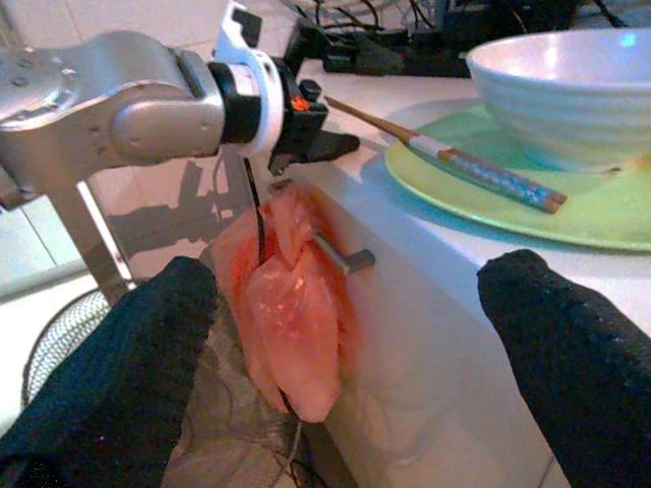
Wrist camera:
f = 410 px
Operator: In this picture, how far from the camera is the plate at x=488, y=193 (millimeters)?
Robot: Estimated at 242mm.
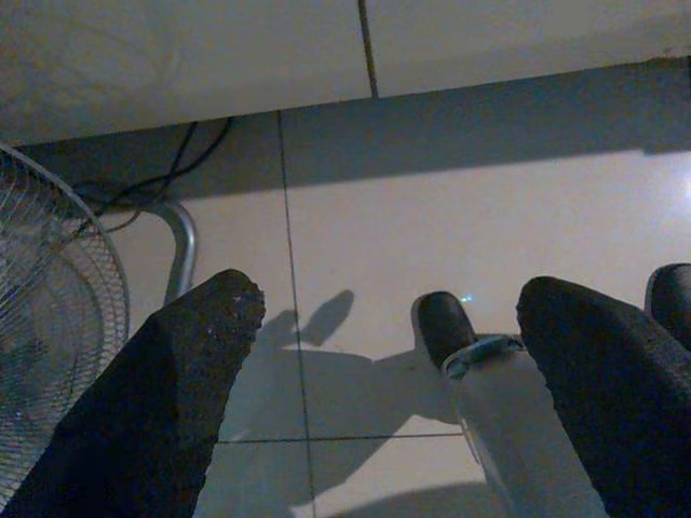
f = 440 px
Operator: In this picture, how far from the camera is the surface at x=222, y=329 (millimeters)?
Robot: Estimated at 83mm.
